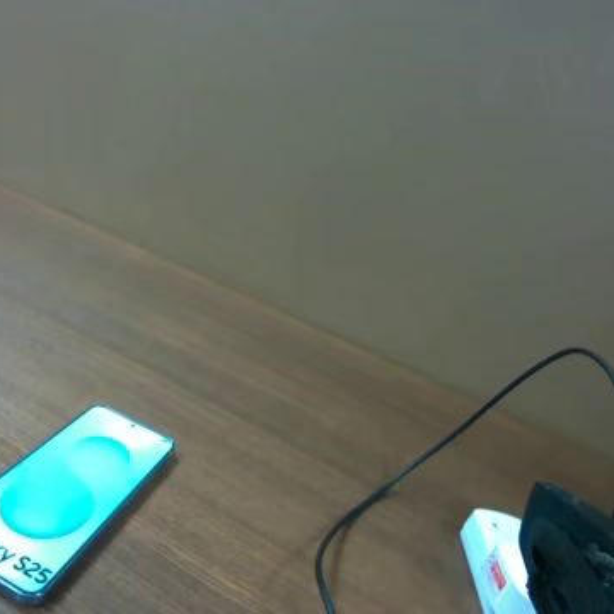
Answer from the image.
how far till the fingertips are even with the phone
Give it in centimeters. No need to be exact. Digits only. 17
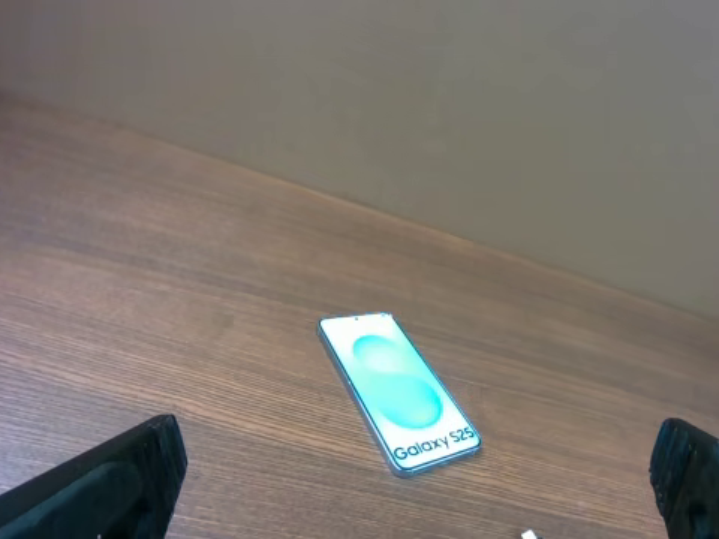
how far till the fingertips are even with the phone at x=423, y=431
Give it in centimeters. No need to be exact. Digits only. 17
